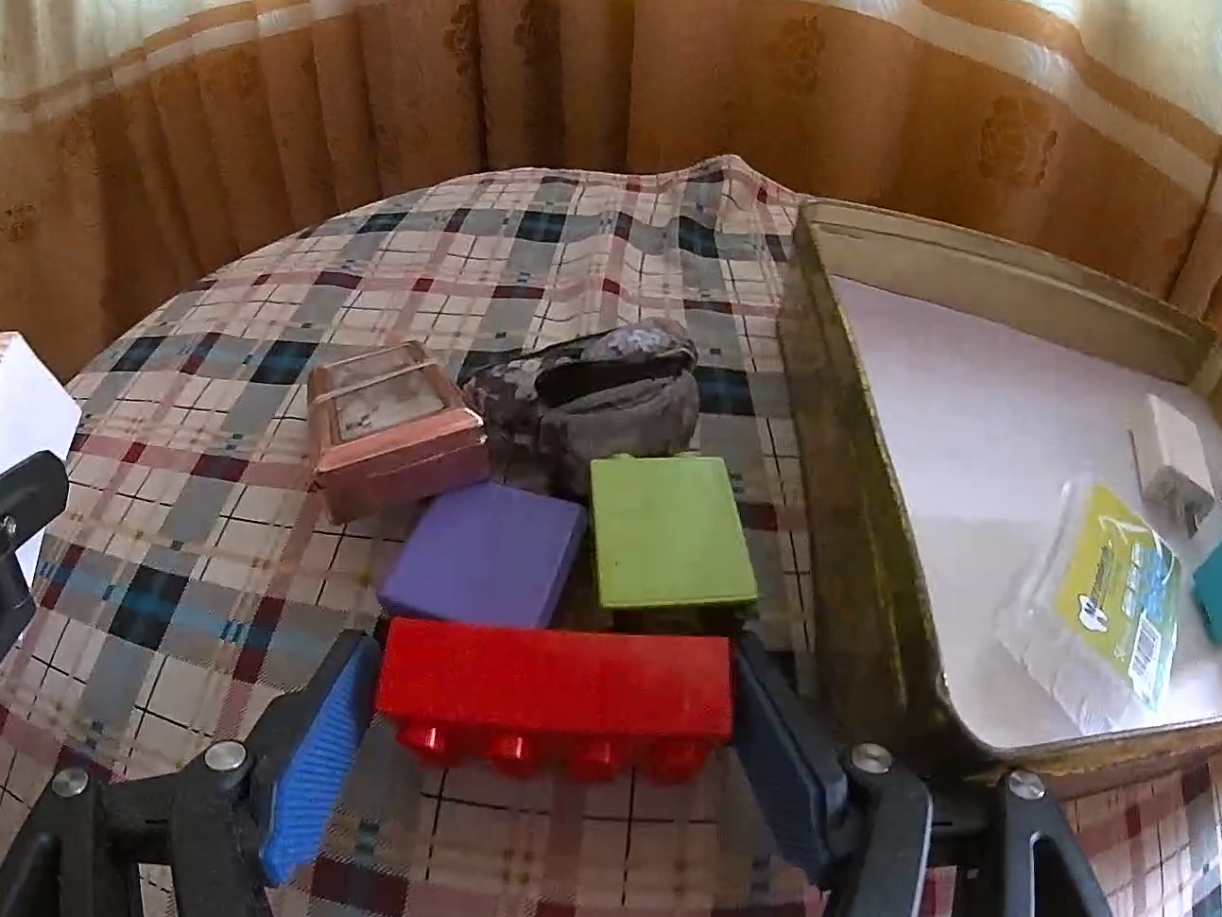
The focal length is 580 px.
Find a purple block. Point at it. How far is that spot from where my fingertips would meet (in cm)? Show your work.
Where the fingertips would meet: at (548, 648), depth ≈ 12.9 cm
Purple block: at (488, 554), depth ≈ 12.8 cm
Forward = object depth − fingertip depth = 12.8 − 12.9 = -0.1 cm
Right of the fingertips ≈ -1.3 cm
Down from the fingertips ≈ -2.2 cm
Straight-line distance = √(forward² + right² + down²) = √((-0.1)² + (-1.3)² + (-2.2)²) = 2.6 cm
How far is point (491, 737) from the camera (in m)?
0.094
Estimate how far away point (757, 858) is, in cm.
9.8
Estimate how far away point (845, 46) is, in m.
0.290
